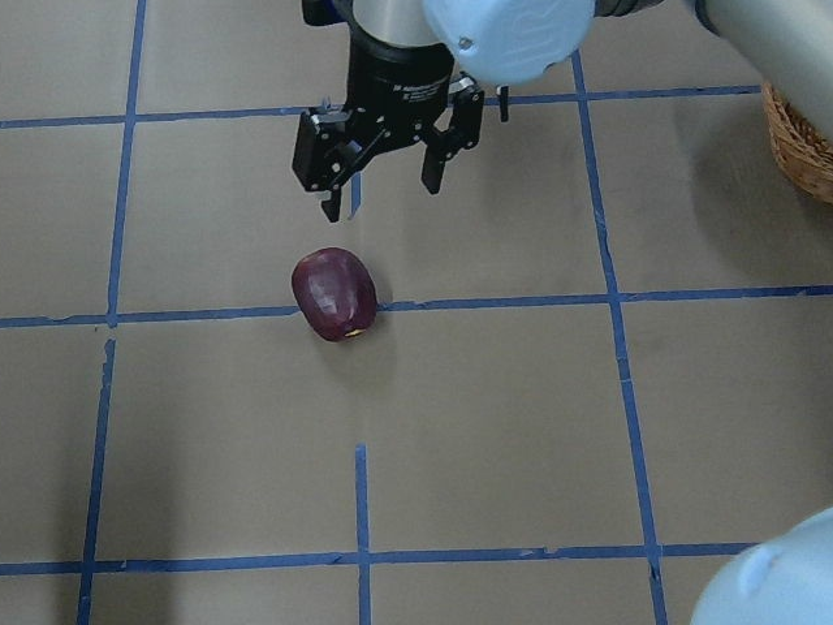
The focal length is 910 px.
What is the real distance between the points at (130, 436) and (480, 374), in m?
0.33
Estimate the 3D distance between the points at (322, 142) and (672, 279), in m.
0.41
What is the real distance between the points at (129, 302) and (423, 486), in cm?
34.1
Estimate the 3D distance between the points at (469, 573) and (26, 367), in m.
0.46
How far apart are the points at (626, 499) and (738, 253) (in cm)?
27.4
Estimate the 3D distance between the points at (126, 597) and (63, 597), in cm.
5.8
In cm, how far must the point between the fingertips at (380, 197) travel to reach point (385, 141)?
8.5
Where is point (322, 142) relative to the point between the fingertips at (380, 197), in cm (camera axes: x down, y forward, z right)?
-2.7, -9.5, -4.7
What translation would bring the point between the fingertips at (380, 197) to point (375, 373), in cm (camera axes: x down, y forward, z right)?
15.1, 10.2, 0.0
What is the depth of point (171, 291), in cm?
90.5
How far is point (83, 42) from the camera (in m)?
1.04
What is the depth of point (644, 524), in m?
0.79
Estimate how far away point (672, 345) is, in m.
0.85
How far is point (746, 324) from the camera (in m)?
0.86
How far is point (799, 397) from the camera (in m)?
0.83
